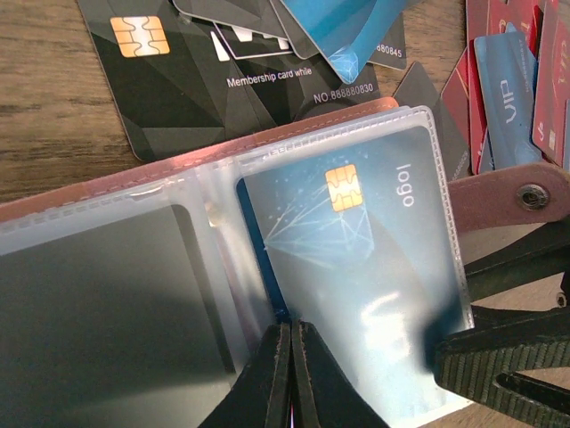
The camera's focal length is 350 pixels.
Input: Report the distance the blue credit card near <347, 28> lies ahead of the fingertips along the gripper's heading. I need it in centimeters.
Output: 5.3 centimeters.
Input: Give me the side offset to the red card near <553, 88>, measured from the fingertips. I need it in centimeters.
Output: Right 15.8 centimeters.
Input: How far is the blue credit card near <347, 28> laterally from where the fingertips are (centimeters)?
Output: Right 1.8 centimeters.
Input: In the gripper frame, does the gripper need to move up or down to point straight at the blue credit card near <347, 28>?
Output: Up.
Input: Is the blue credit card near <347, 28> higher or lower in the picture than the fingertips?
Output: Higher.
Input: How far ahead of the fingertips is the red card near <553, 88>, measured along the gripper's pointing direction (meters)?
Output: 0.148 meters.
